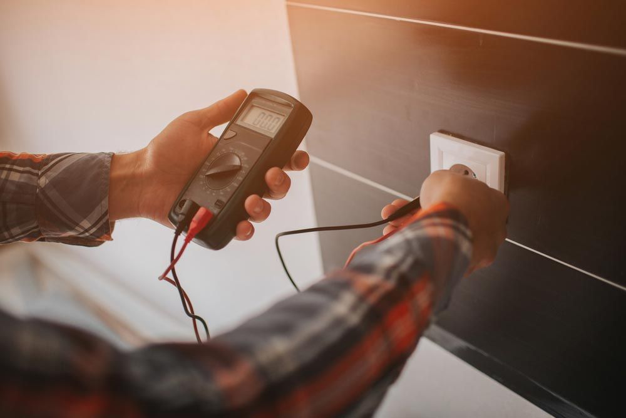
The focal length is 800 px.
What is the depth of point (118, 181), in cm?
81.7
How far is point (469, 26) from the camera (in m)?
0.664
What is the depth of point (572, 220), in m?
0.680
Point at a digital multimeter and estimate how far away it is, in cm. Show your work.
Position in the image: (243, 162)
Edges: (193, 240), (290, 96)
Size in pixels = √((290 - 193)² + (240 - 96)²) = 174 px
True size ≈ 16.5 cm
Depth = focal length × true size / size in pixels = 800 × 16.5 / 174 = 75.9 cm
